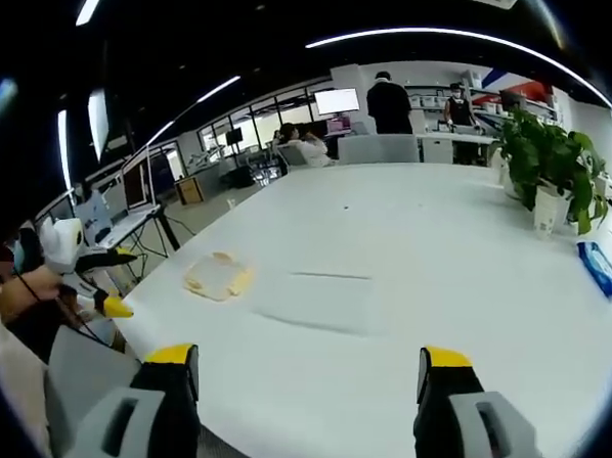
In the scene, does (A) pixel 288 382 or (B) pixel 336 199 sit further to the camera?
(B) pixel 336 199

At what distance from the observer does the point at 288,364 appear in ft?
0.75

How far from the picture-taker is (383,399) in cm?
16.1

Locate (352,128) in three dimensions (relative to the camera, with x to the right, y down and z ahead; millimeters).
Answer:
(673, -1484, 2862)

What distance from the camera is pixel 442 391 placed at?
0.05 meters

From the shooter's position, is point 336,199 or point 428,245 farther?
point 336,199

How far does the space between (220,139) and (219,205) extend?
2.73 metres

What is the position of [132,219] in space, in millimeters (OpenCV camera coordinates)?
(-682, -53, 648)

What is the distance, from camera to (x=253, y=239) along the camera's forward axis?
562 mm

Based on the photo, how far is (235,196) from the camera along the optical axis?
166.17 inches

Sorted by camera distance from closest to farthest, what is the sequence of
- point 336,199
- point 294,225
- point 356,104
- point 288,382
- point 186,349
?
1. point 186,349
2. point 288,382
3. point 294,225
4. point 336,199
5. point 356,104

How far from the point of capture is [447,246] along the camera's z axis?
357 millimetres

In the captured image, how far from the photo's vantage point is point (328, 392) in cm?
18.6

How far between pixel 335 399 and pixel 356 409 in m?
0.03

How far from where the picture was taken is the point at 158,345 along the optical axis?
278 millimetres

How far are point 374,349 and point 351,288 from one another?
11.6 cm

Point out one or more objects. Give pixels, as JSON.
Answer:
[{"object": "potted plant", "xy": [551, 172]}, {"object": "blue pack", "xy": [599, 267]}]

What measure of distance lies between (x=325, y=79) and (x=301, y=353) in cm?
591.4
